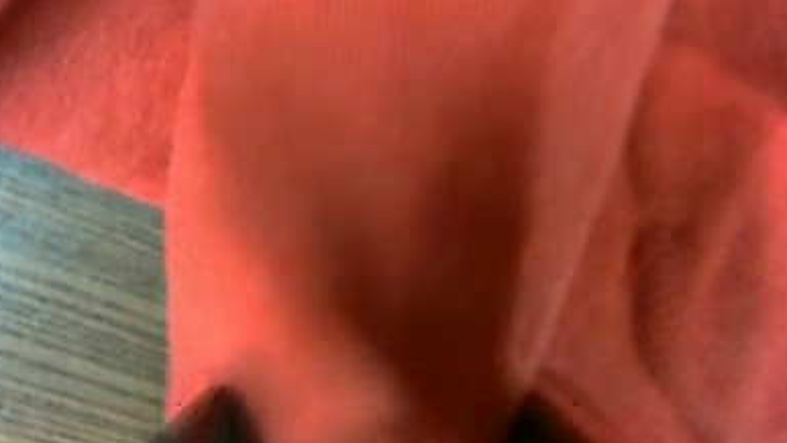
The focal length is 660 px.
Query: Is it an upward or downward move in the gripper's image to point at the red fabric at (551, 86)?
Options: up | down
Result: up
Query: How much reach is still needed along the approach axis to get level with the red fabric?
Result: 0.005 m
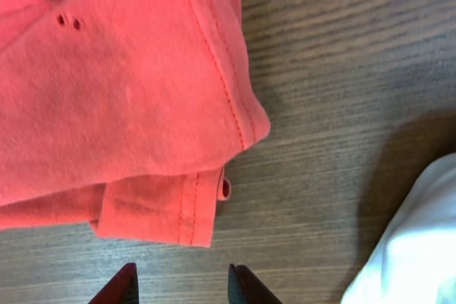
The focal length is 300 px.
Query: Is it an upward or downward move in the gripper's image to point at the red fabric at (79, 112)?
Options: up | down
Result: up
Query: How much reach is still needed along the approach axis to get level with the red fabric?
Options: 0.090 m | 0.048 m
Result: 0.048 m
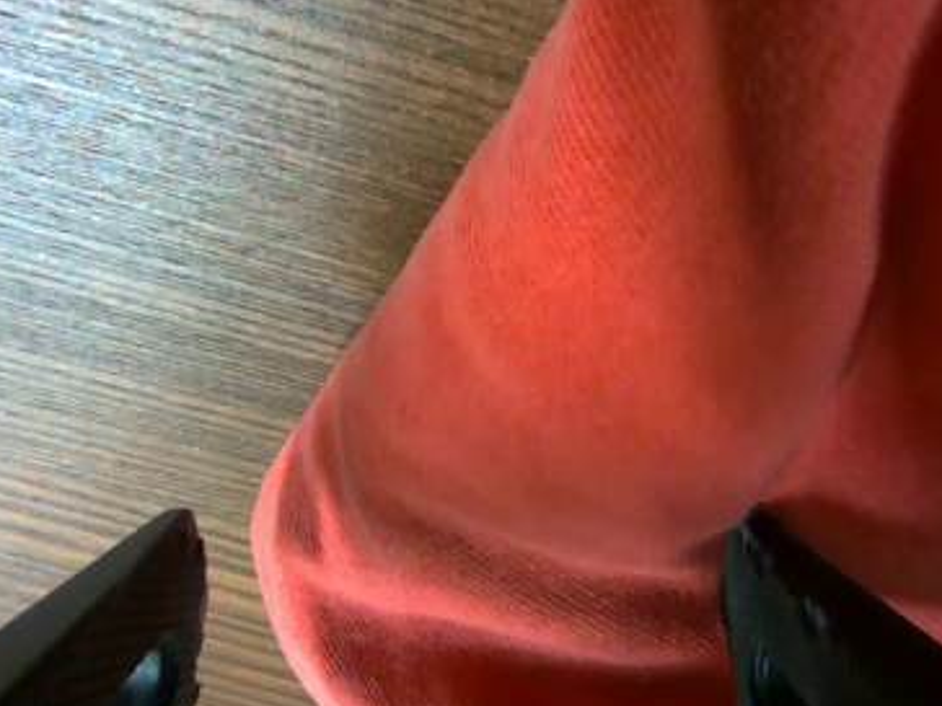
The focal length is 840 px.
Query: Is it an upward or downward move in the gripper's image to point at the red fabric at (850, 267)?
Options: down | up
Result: up
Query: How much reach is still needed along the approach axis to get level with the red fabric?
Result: 0.006 m
